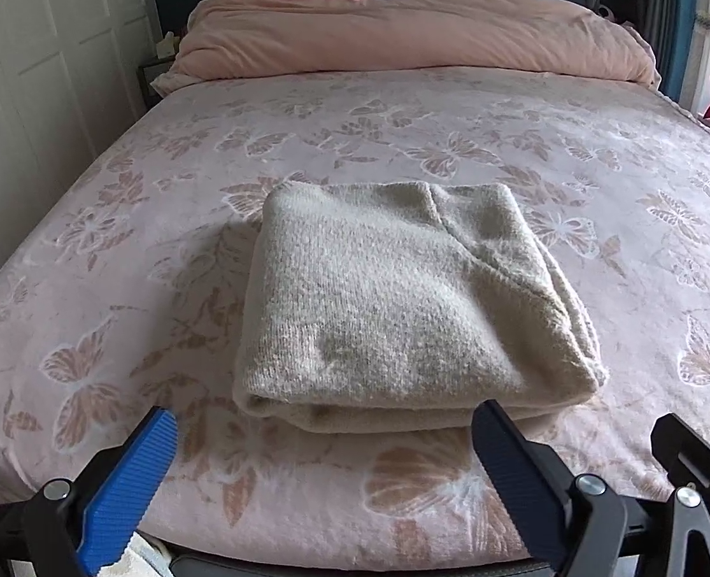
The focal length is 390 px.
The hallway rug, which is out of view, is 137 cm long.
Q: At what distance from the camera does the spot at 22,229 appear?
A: 96.5cm
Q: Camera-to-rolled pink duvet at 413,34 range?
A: 93.4cm
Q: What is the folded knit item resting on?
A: The bed
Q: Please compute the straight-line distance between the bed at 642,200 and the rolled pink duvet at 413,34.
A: 77.4cm
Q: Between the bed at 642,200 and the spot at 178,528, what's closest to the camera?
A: The spot at 178,528
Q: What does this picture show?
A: It shows a gripper in front of a folded cream knit garment on a bed with a pink patterned cover.
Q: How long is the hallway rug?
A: 137 cm
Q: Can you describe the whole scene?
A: A folded cream knit garment lies on a bed covered with a pale pink spread patterned with butterflies and leaves. A bunched pink duvet or bedding lies across the far end, and pale panelled doors stand on the left. Two gripper fingers with blue pads reach in from the bottom of the view.
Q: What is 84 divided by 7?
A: 12
